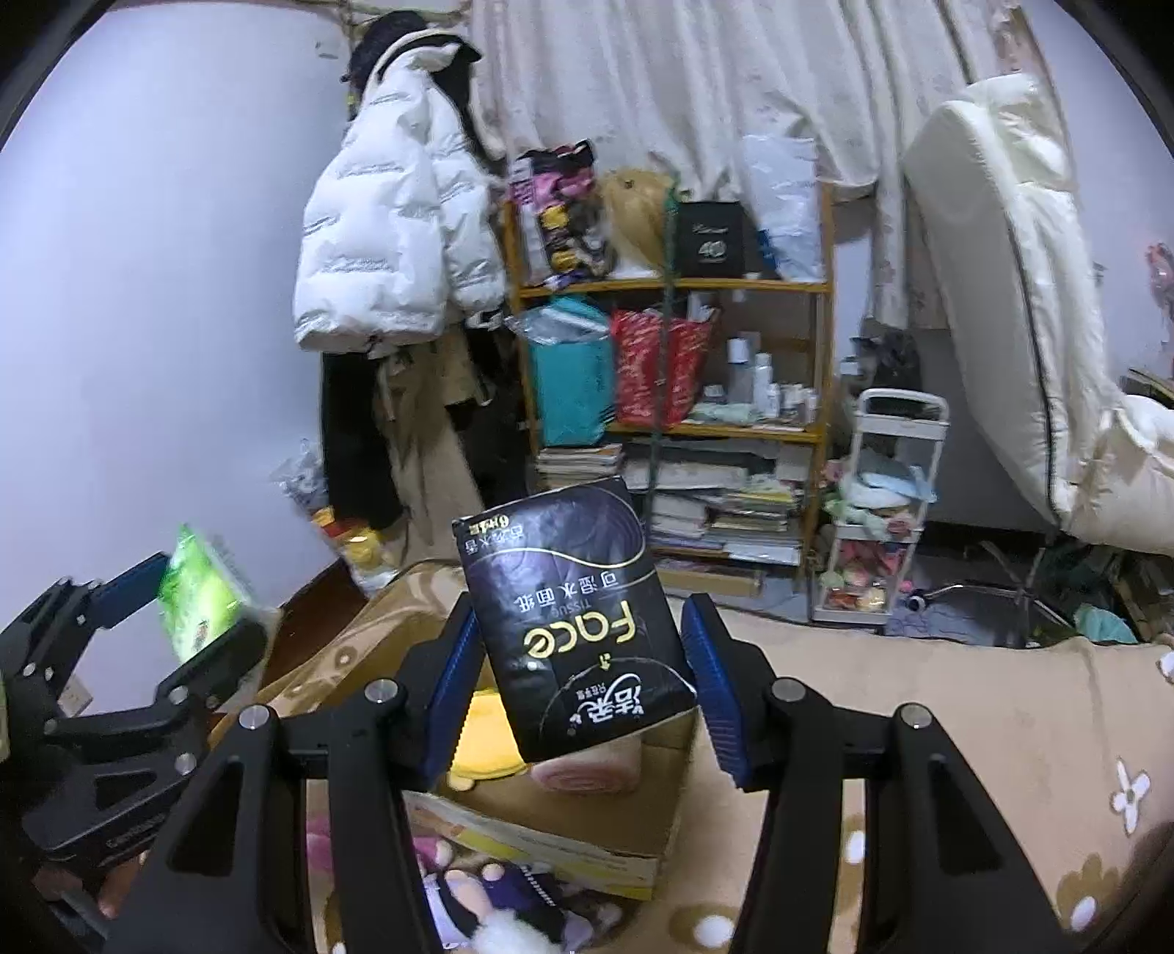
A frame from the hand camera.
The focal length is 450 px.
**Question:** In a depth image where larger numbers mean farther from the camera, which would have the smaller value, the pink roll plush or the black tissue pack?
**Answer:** The black tissue pack

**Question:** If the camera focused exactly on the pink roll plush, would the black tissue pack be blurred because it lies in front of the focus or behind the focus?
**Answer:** In front of the focus

